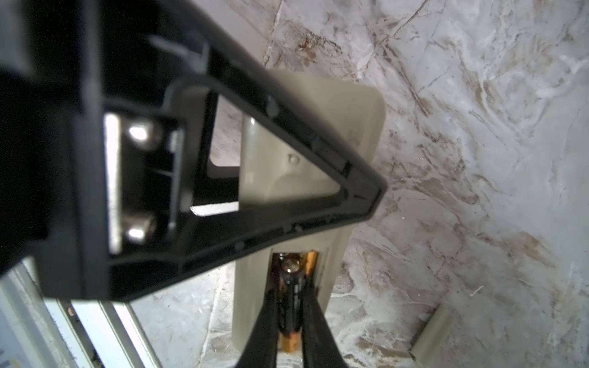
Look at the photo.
[request] When shrinking the frame from the right edge only, which survives the crop longest, the copper glint or the cream strip? Return JSON.
[reply] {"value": "the copper glint"}
[request] From the camera, which is not to the right of the other, the cream strip or the battery seen at (290, 305)? Return JSON.
[reply] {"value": "the battery"}
[request] Would the copper glint need a longer hook than the cream strip to pull it in to the camera? Return JSON.
[reply] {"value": "no"}
